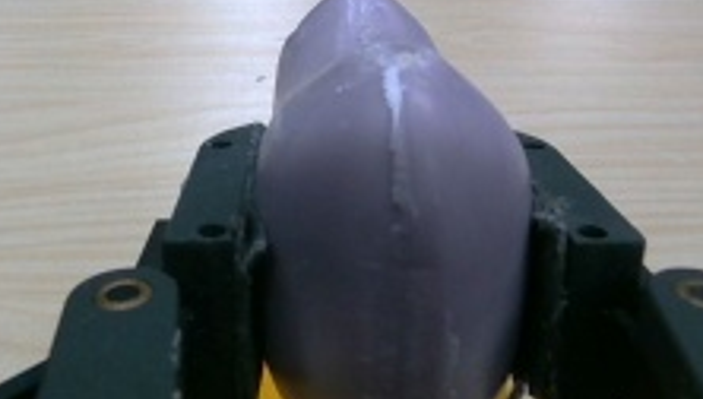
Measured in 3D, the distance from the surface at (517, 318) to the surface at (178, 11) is 0.306 meters.
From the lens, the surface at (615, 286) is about 0.078 meters away.
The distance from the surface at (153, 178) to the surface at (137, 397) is 0.201 meters.
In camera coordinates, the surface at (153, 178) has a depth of 0.249 meters.
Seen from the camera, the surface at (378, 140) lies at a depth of 0.072 meters.
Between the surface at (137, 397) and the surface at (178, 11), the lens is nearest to the surface at (137, 397).
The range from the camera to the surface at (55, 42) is 0.312 meters.
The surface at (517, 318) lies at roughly 0.084 meters from the camera.
